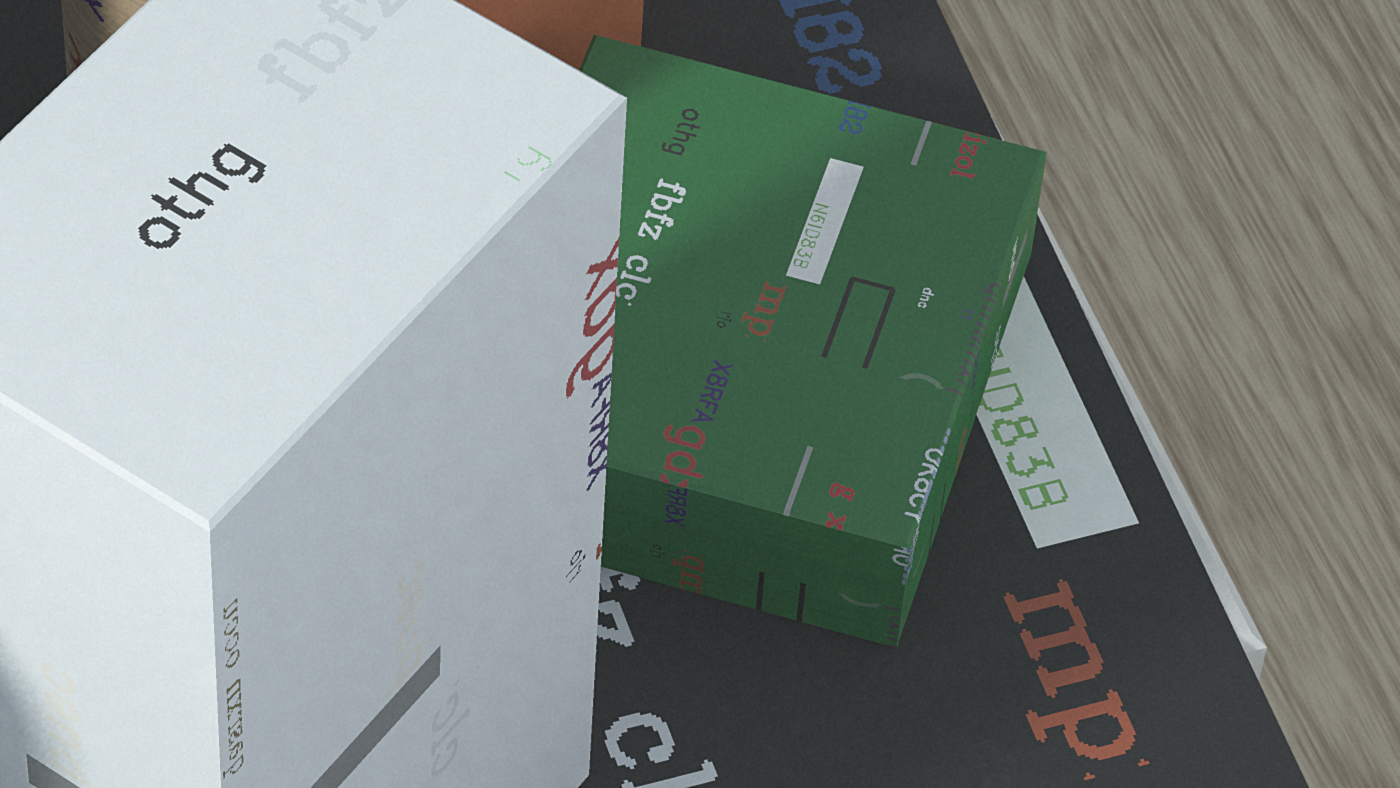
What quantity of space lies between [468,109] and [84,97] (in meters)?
0.05

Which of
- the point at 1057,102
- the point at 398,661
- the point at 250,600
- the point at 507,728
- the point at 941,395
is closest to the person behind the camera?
the point at 250,600

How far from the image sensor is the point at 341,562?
27.03 inches

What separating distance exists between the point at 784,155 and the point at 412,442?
18.7 cm

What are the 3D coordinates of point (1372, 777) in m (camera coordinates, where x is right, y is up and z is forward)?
(0.233, -0.133, 1.831)

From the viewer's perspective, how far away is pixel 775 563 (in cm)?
82.8

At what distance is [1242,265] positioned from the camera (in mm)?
1968

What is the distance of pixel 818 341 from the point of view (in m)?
0.84

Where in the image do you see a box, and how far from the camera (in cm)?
[798, 335], 83.8 cm

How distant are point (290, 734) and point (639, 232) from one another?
0.17 meters

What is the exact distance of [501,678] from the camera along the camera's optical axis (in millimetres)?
762

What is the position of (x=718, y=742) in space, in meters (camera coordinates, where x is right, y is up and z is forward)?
(0.003, -0.054, 0.824)

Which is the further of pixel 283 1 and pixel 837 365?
pixel 837 365

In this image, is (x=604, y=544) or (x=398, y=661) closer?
(x=398, y=661)

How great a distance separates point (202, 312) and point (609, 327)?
81 millimetres

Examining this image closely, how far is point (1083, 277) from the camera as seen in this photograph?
1960mm

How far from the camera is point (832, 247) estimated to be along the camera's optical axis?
2.786ft

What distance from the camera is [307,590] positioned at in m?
0.68
